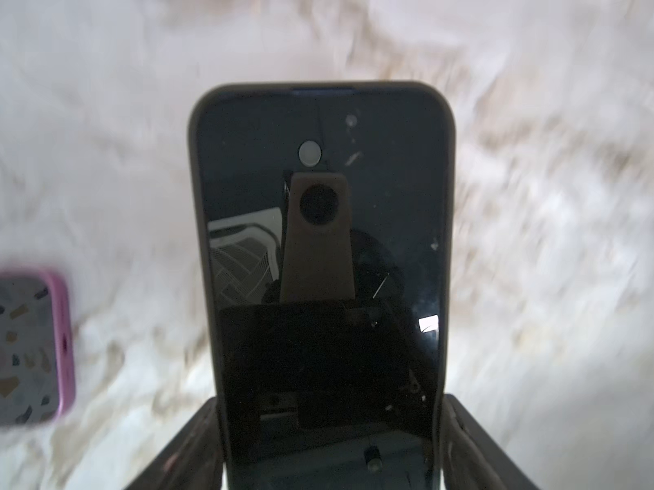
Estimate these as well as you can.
Prompt: Guess how far the phone located at column 324, row 165 is from the lens. Answer in inches. Digits only.
Response: 2.8

Prompt: As viewed from the wrist camera, by how much is the phone located at column 324, row 165 above or below the gripper's line? Answer in inches.
Response: 3.0 up

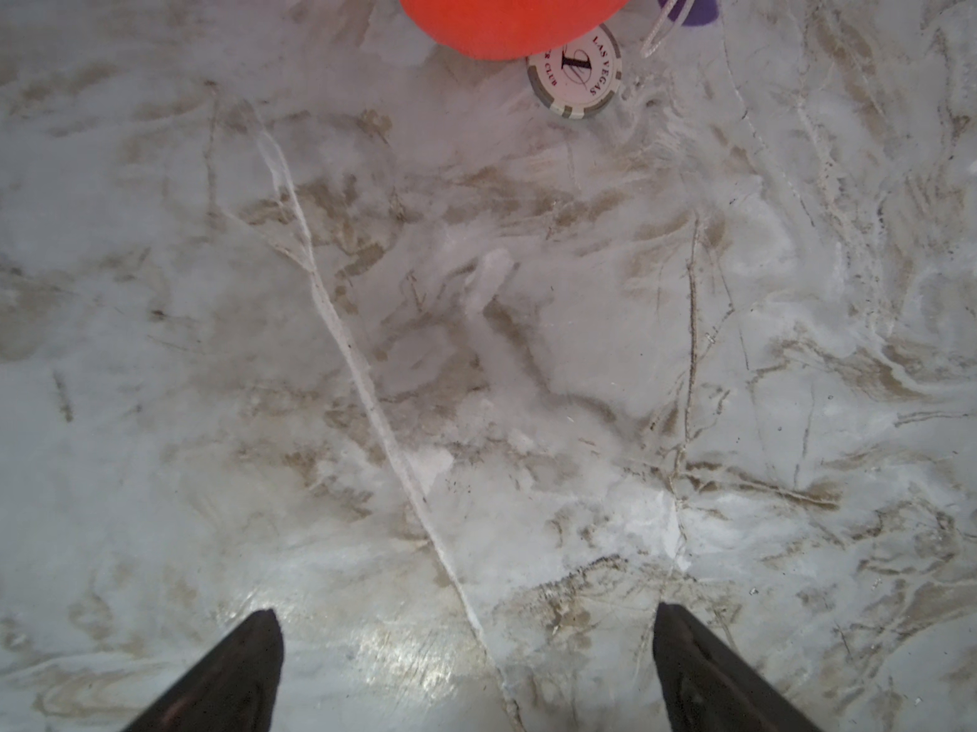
Prompt: Guess how far the poker chip located at column 576, row 74 is from the lens. Answer in inches. Digits only.
Response: 6.8

Prompt: As viewed from the wrist camera, by how much is the orange soft toy located at column 492, row 29 above or below the gripper's line? Answer in inches.
Response: 5.0 up

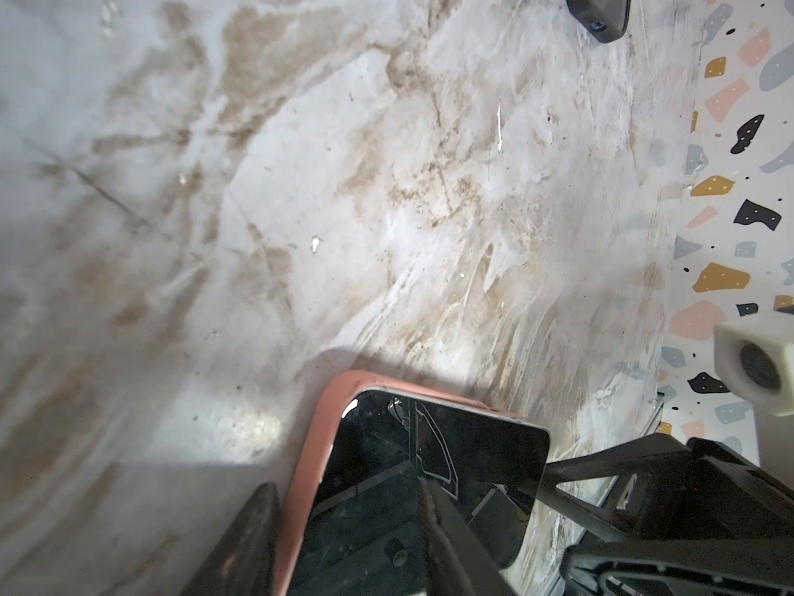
Prompt: Guess how far the salmon-pink phone case located at column 356, row 381 is from the lens. Answer in inches. Digits only.
Response: 4.0

Prompt: As viewed from the wrist camera, by how much is the salmon-pink phone case located at column 356, row 381 above or below the gripper's line? Answer in inches.
Response: 1.0 up

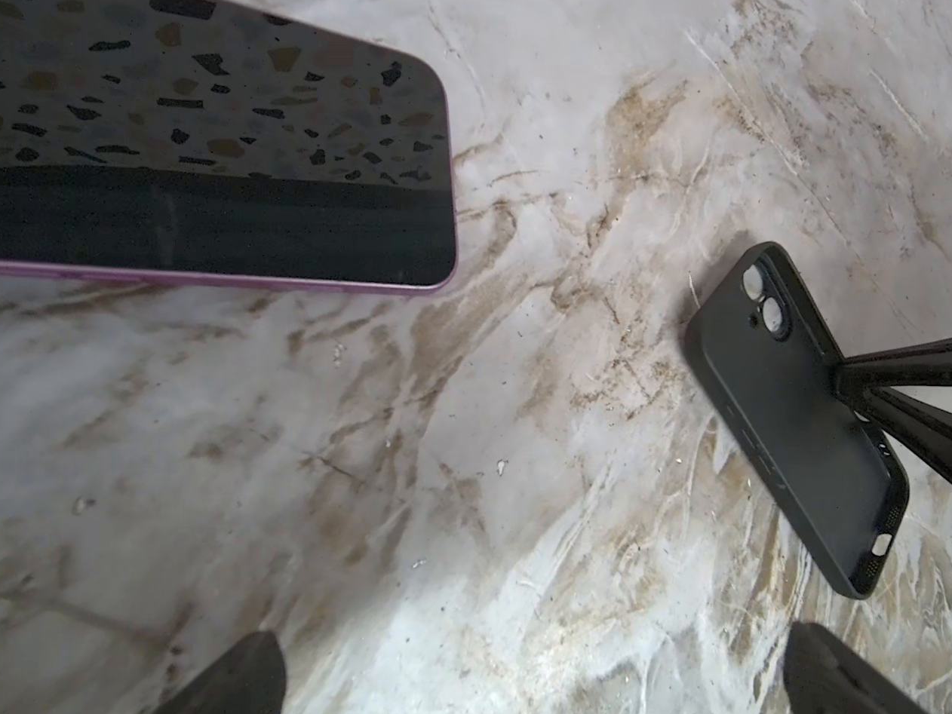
Prompt: Guess how far the black phone case located at column 825, row 459 is from the lens. Answer in inches. Digits only.
Response: 9.4

